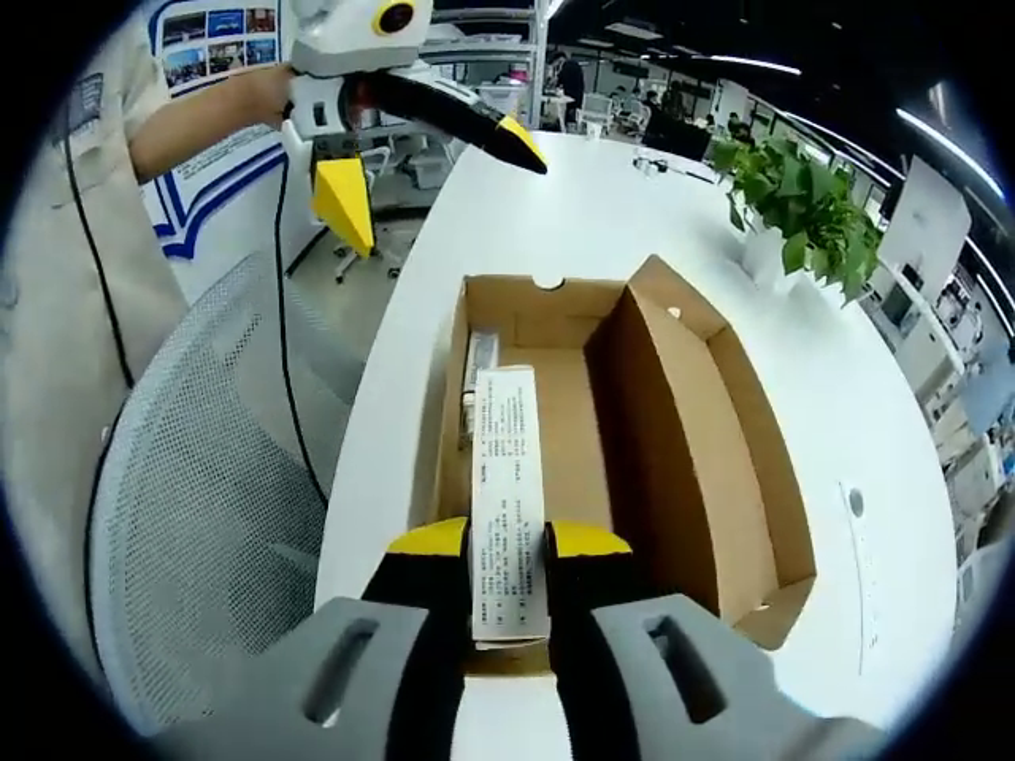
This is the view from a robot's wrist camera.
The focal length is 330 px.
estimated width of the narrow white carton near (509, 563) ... 27 mm
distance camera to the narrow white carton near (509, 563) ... 105 mm
